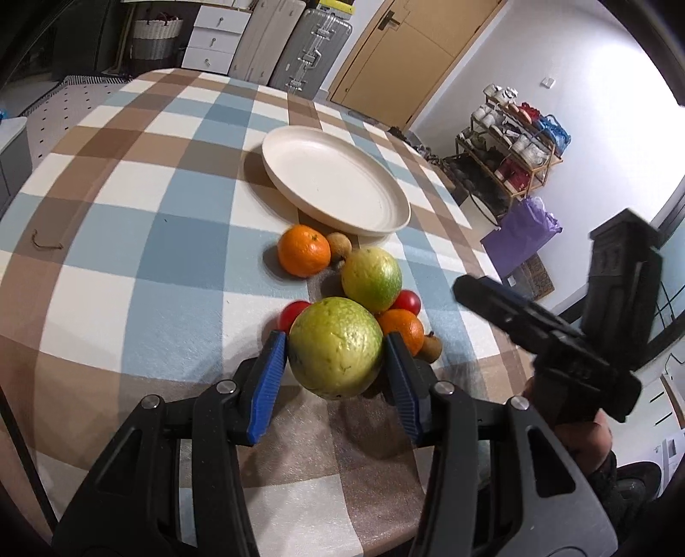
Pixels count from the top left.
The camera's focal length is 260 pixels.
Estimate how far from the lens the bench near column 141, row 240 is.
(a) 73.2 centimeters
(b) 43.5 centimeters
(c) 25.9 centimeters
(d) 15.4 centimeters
d
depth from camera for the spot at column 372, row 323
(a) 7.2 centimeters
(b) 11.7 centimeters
b
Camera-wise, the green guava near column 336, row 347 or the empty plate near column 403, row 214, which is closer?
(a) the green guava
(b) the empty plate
a
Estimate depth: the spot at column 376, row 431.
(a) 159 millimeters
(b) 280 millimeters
a
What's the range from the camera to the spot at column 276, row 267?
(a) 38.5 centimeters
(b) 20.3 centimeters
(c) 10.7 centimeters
b
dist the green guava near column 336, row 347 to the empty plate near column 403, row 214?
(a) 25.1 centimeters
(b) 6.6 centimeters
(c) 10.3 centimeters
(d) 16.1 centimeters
a
